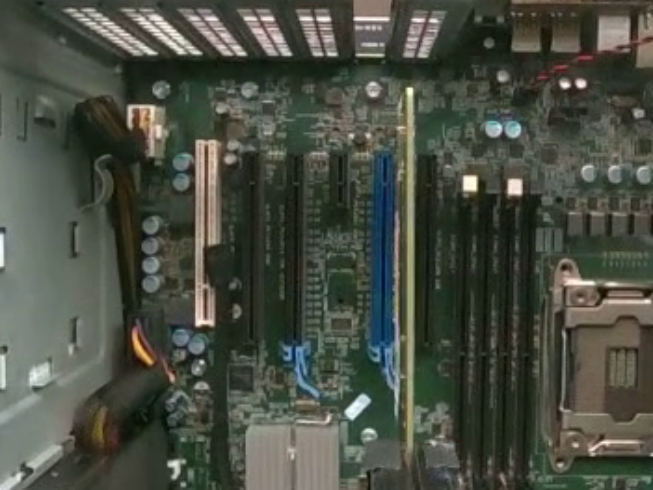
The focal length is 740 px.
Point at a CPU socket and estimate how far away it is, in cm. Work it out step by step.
Location: (624, 340)
Endpoints: (621, 454), (624, 283)
Span in the image = √((624 - 621)² + (454 - 283)²) = 171 px
Physical span ≈ 8.2 cm
Depth = focal length · physical span / span in the image = 740 · 8.2 / 171 = 35.5 cm
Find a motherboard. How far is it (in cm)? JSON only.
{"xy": [529, 261], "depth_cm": 34.7}
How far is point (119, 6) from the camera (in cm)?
24.8
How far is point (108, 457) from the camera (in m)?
0.278
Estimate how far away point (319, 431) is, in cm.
34.7
